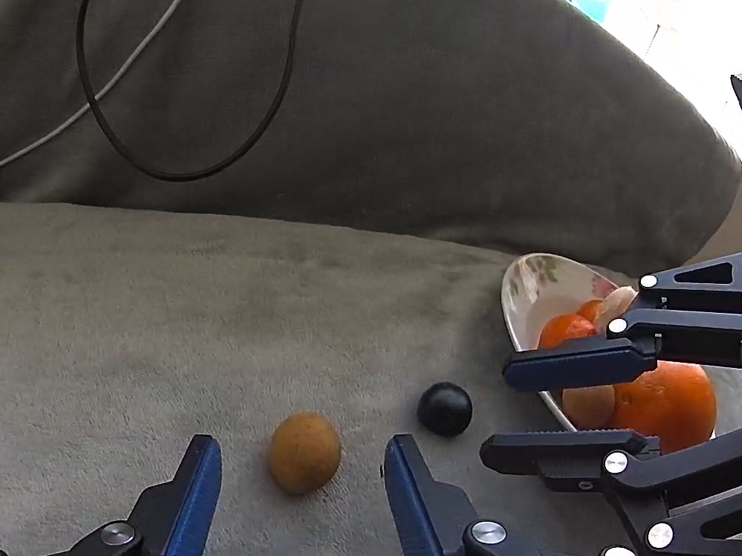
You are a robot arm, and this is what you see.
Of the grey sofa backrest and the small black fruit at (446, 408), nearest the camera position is the small black fruit.
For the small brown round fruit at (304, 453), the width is 2.8 cm.
